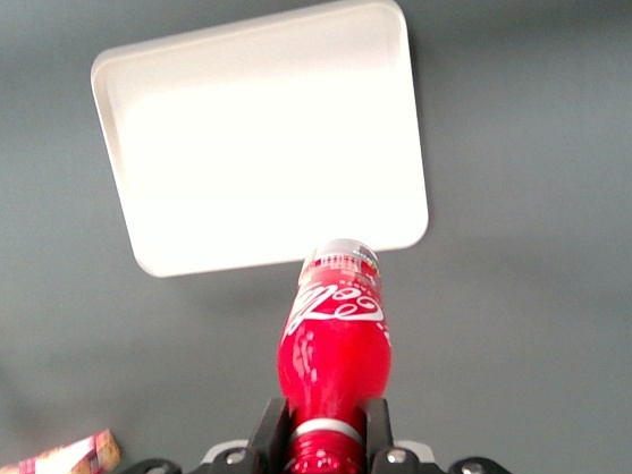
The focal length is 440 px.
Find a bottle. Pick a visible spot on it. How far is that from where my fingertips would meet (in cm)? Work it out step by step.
Where the fingertips would meet: at (321, 423), depth ≈ 15.5 cm
Bottle: at (335, 350), depth ≈ 15.5 cm
Forward = object depth - fingertip depth = 15.5 - 15.5 = 0.0 cm
Right of the fingertips ≈ 0.5 cm
Down from the fingertips ≈ -2.6 cm
Total distance = √(forward² + right² + down²) = √(0.0² + 0.5² + (-2.6)²) = 2.6 cm
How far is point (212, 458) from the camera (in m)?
0.109
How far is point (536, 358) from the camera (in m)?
0.537
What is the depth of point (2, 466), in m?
0.648
